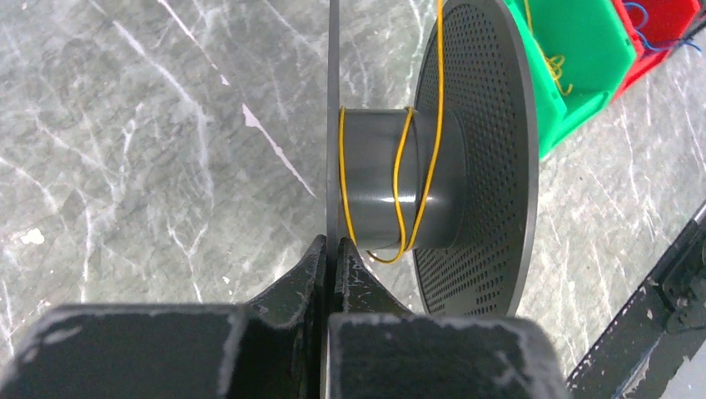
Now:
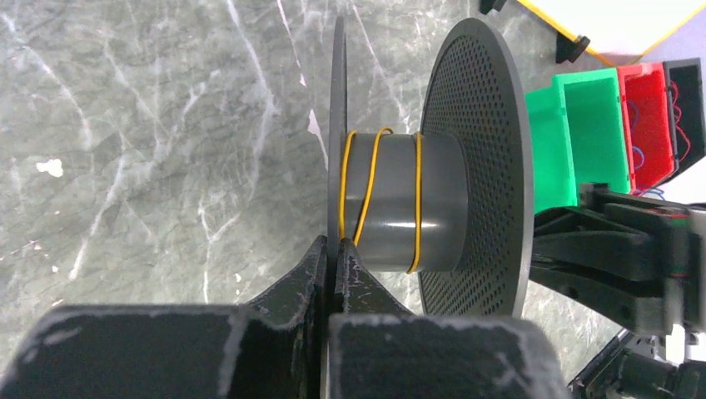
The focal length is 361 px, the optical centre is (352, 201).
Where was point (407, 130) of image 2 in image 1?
[352, 87]
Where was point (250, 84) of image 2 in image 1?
[175, 104]
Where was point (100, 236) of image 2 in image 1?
[93, 280]
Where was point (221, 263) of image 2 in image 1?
[205, 271]
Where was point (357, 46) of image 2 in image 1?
[269, 24]
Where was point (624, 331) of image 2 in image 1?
[703, 210]
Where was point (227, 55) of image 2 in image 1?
[145, 86]
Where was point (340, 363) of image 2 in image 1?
on the gripper
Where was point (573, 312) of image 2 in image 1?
[621, 210]
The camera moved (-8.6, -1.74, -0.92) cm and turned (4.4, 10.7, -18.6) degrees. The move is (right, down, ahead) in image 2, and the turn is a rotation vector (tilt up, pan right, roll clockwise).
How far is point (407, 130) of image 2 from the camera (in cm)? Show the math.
Match in image 1: (352, 87)
Lens distortion: small
Corrected for the turn = (352, 87) rotated by (-4.4, -10.7, 18.6) degrees = (318, 111)
Disparity in x = 318 - 407 = -89 px
Pixels from centre = 318 - 352 = -34 px
Depth = (focal length * move right - pixels from centre * move ahead) / disparity = (361 * (-8.6) - (-34) * (-0.92)) / (-89) = (-3104.6 - 31.28) / (-89) = -3135.88 / (-89) = 35.2 cm
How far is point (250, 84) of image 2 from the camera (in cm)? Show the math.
Match in image 1: (175, 104)
Lens distortion: small
Corrected for the turn = (175, 104) rotated by (-4.4, -10.7, 18.6) degrees = (130, 57)
Disparity in x = 130 - 250 = -120 px
Pixels from centre = 130 - 352 = -222 px
Depth = (focal length * move right - pixels from centre * move ahead) / disparity = (361 * (-8.6) - (-222) * (-0.92)) / (-120) = (-3104.6 - 204.24) / (-120) = -3308.84 / (-120) = 27.6 cm
